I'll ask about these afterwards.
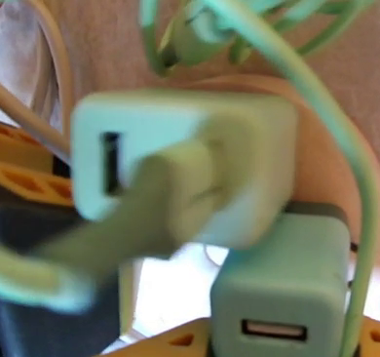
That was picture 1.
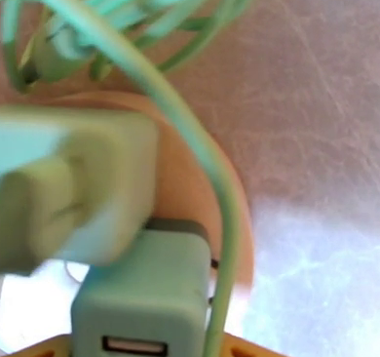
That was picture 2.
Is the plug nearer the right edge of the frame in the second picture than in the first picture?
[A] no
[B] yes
A
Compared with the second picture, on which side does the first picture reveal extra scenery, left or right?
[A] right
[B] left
B
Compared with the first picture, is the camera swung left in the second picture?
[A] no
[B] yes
A
